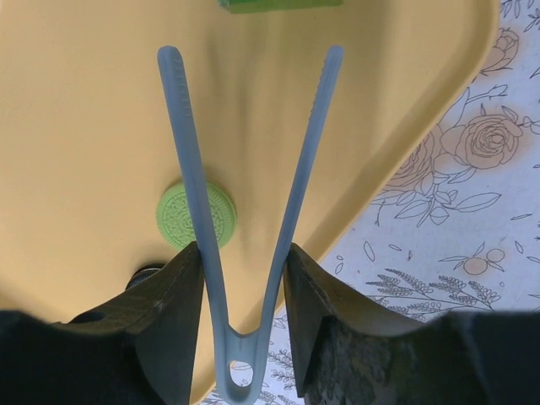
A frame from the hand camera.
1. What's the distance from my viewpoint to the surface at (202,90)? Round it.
about 7 inches
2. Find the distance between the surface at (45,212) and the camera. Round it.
about 9 inches
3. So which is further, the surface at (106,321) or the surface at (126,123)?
the surface at (126,123)
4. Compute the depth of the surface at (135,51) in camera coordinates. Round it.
about 7 inches
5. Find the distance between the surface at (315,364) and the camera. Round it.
about 3 inches
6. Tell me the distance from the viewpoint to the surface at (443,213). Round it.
about 8 inches
